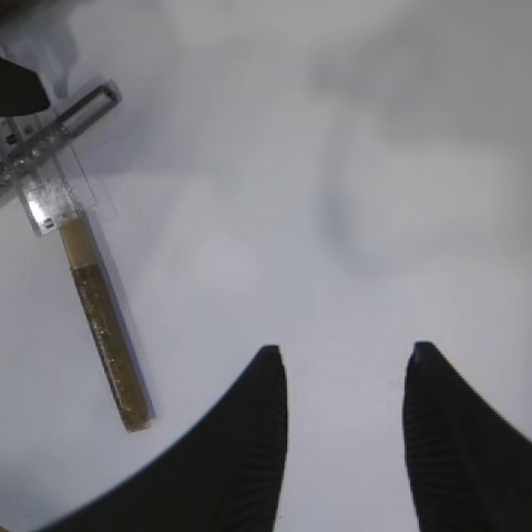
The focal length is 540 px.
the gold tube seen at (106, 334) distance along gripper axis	16.3 centimetres
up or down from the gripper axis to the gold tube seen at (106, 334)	down
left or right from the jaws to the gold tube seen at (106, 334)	left
